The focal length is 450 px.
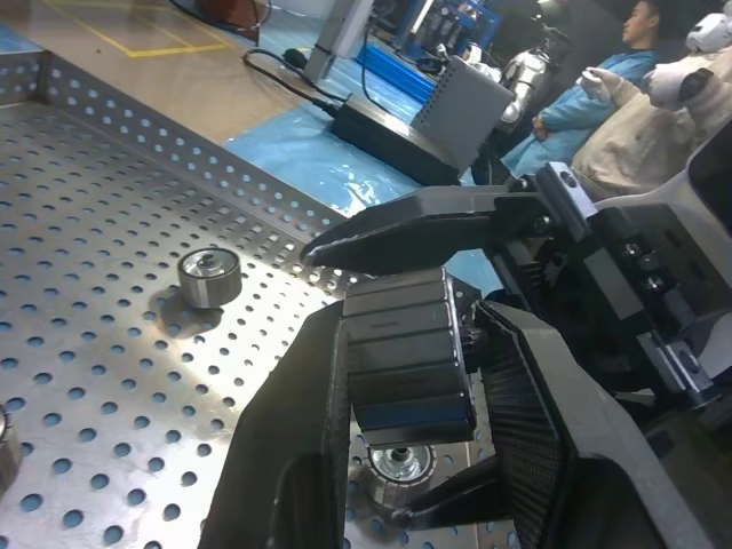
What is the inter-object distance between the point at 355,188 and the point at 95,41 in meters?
0.331

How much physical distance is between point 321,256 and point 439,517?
0.220ft

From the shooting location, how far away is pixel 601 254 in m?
0.123

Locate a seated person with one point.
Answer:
(596, 96)

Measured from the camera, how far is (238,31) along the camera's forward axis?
2.835 ft

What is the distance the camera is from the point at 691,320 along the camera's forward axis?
4.30 inches

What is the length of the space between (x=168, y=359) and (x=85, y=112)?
9.77 inches

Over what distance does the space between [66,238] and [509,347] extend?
0.265 meters

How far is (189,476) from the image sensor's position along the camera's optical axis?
0.185 m

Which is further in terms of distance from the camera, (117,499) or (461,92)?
(461,92)

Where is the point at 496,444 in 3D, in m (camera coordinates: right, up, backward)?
(0.024, -0.031, -0.082)

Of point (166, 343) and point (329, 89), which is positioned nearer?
point (166, 343)

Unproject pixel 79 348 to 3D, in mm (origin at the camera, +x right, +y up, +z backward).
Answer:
(-132, -33, -205)

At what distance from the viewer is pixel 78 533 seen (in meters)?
0.151

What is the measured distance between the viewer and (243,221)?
0.358 metres

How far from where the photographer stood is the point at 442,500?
4.04 inches

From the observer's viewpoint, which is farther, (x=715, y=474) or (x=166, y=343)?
(x=166, y=343)

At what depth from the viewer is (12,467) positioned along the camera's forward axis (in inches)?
5.84
